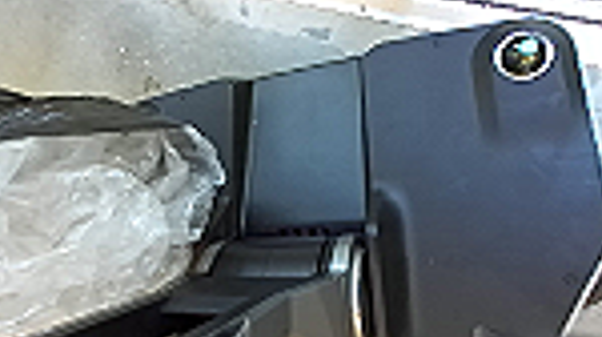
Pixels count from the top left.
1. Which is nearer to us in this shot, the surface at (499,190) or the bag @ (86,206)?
The bag @ (86,206)
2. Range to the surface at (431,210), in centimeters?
37.7 centimeters
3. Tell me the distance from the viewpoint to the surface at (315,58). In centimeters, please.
75.5 centimeters
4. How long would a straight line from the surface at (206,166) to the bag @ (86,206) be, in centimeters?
15.8 centimeters
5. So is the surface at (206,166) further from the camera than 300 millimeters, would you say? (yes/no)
Yes
